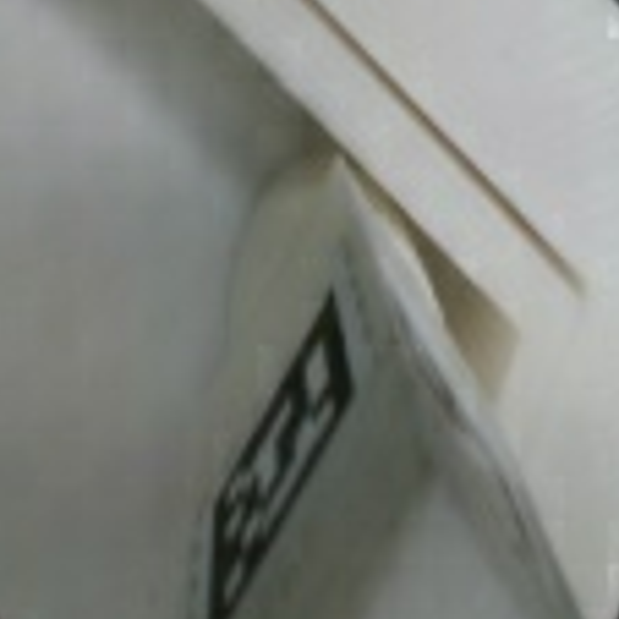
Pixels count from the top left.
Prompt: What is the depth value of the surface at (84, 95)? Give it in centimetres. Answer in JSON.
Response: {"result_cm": 14.2}

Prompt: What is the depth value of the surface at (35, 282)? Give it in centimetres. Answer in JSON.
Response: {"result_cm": 14.7}

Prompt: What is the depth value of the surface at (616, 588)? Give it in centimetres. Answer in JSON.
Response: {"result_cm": 13.0}

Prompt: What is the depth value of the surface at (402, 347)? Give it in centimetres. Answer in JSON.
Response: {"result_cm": 7.5}

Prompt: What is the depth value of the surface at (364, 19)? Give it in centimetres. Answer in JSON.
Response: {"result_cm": 11.6}

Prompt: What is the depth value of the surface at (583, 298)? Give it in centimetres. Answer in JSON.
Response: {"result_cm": 12.3}

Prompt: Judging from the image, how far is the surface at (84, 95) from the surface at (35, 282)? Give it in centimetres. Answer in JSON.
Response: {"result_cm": 2.0}

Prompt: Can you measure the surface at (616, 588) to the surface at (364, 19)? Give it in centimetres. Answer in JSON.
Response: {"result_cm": 6.1}

